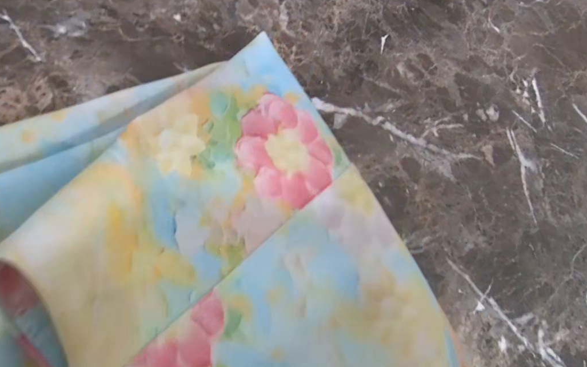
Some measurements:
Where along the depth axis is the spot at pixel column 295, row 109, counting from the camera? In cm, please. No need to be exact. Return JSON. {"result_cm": 21}
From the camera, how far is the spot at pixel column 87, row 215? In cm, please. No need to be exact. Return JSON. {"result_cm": 12}
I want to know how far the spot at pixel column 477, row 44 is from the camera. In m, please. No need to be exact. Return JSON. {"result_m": 0.36}
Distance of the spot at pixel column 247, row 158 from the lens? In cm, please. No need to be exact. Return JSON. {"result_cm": 18}
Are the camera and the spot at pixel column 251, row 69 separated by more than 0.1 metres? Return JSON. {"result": true}
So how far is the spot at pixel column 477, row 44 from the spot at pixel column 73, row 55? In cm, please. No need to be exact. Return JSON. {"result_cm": 31}
